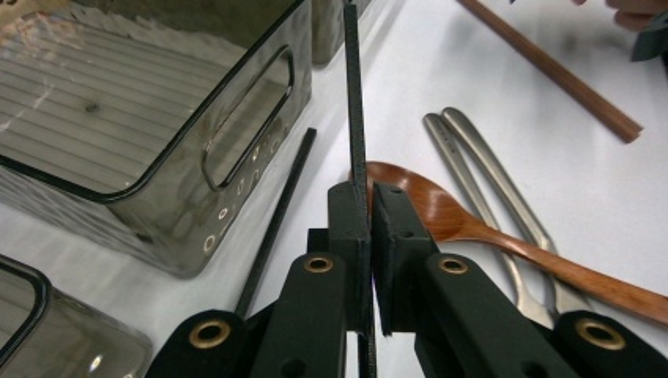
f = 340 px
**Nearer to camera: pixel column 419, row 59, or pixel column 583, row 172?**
pixel column 583, row 172

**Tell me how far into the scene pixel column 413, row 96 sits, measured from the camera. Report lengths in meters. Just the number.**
0.250

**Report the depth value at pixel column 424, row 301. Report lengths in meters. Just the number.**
0.071

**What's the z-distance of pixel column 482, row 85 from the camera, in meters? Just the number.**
0.261

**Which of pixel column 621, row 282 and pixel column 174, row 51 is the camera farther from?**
pixel column 174, row 51

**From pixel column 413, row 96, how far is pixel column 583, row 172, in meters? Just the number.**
0.122

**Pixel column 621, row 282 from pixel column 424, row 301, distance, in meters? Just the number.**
0.158

